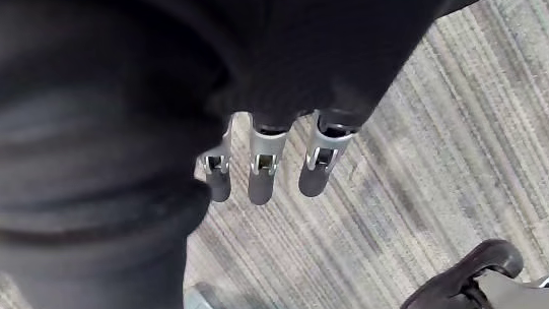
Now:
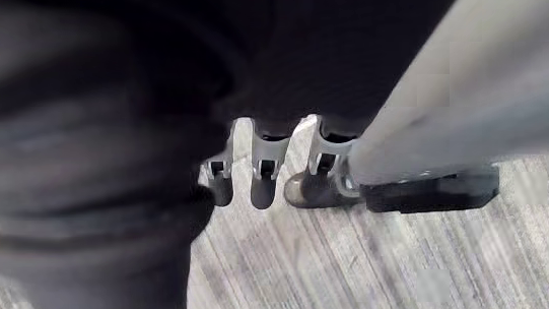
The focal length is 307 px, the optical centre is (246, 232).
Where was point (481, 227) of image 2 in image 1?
[500, 97]
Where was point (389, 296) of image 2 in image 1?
[397, 204]
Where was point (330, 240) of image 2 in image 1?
hidden
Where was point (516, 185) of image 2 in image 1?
[533, 36]
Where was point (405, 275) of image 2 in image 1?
[412, 177]
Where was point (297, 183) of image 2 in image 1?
hidden
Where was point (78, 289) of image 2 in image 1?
on the gripper
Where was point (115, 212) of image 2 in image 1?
on the gripper
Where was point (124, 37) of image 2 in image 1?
on the gripper
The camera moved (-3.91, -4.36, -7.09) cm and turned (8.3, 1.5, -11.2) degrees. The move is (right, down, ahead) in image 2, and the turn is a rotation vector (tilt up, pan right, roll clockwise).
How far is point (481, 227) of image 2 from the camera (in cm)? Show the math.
Match in image 1: (500, 97)
Lens distortion: small
With the camera's turn undone = (500, 97) rotated by (-8.3, -1.5, 11.2) degrees = (493, 196)
Shift in y = 196 - 227 = -31 px
Pixels from centre = 196 - 232 = -36 px
Depth = (focal length · move down - pixels from centre · move ahead) / shift = (307 · (-4.36) - (-36) · (-7.09)) / (-31) = (-1338.52 - 255.24) / (-31) = -1593.76 / (-31) = 51.4 cm
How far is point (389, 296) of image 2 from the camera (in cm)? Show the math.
Match in image 1: (397, 204)
Lens distortion: small
With the camera's turn undone = (397, 204) rotated by (-8.3, -1.5, 11.2) degrees = (386, 277)
Shift in y = 277 - 296 = -19 px
Pixels from centre = 277 - 232 = 45 px
Depth = (focal length · move down - pixels from centre · move ahead) / shift = (307 · (-4.36) - 45 · (-7.09)) / (-19) = (-1338.52 - (-319.05)) / (-19) = -1019.47 / (-19) = 53.7 cm
